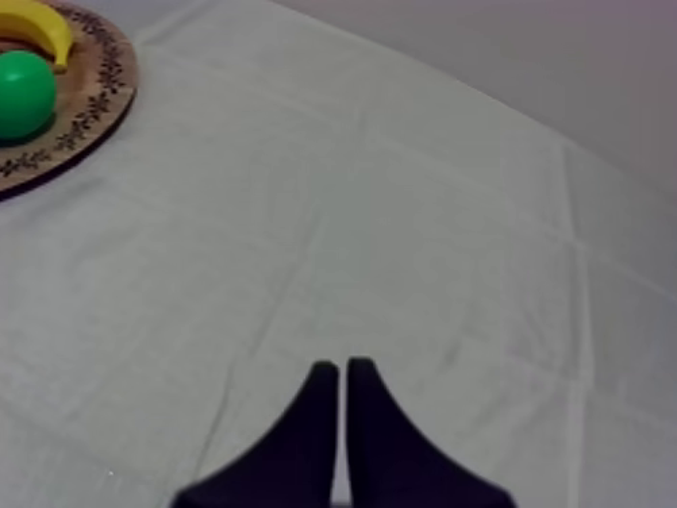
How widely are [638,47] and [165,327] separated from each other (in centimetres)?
56.8

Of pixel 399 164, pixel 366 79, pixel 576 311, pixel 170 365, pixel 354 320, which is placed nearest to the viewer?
pixel 170 365

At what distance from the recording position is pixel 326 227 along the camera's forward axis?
37.9 cm

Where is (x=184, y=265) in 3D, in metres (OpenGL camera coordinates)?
(-0.099, -0.007, -0.330)

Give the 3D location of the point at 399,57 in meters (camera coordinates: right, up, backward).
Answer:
(0.072, 0.238, -0.602)

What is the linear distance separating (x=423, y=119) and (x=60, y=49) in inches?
14.60

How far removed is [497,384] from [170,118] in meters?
0.339

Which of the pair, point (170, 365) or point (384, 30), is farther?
point (384, 30)

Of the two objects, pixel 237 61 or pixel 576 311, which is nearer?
pixel 576 311

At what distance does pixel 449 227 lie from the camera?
411 millimetres

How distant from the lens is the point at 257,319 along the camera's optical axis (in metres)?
0.312

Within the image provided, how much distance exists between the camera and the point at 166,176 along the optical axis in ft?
1.251

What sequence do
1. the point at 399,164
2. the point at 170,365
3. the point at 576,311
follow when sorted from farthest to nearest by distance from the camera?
1. the point at 399,164
2. the point at 576,311
3. the point at 170,365

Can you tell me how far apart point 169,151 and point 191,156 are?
0.060 ft

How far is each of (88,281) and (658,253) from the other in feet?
1.714

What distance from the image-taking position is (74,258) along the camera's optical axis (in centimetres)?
31.4

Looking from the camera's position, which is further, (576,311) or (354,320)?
(576,311)

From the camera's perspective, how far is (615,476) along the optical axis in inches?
10.81

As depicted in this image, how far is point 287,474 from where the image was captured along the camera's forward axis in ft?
0.210

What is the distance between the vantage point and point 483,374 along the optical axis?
0.318 m

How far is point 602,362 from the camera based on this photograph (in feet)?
1.138

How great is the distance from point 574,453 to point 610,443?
0.033m

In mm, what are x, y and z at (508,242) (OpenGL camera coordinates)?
(140, 10, -419)
